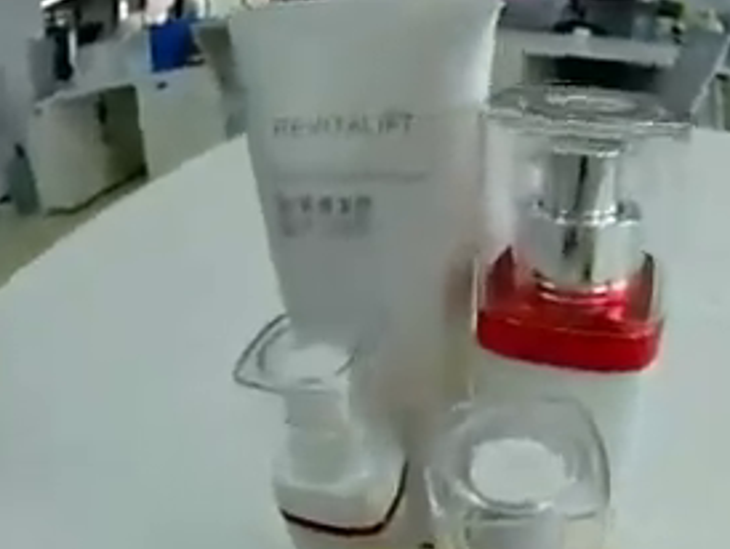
[INFO] depth reading for the spot at 712,241: 405 mm
[INFO] camera-to-spot at 139,414 distance: 298 mm
[INFO] the spot at 523,6 depth value: 3112 mm
[INFO] the spot at 710,409-the spot at 707,502 closer to camera: The spot at 707,502
[INFO] far object the spot at 664,478 vs the spot at 105,134: The spot at 105,134
[INFO] d(the spot at 664,478, the spot at 707,502): 22 mm
[INFO] the spot at 712,241 ↔ the spot at 139,414 distance: 444 mm
